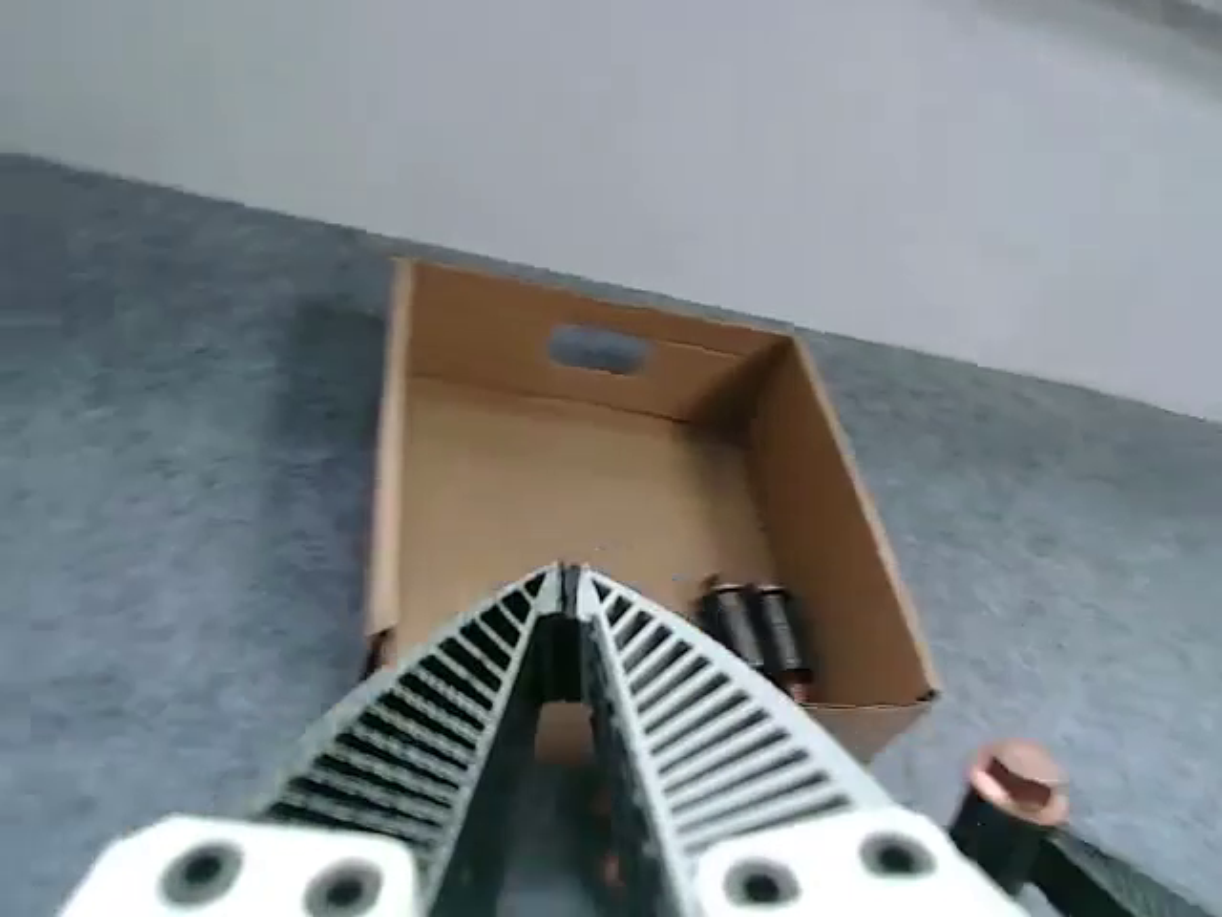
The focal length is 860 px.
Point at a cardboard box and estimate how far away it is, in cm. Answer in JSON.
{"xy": [841, 514], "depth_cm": 34.4}
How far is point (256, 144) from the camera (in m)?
0.433
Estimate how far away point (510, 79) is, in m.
0.425
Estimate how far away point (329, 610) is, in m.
0.311
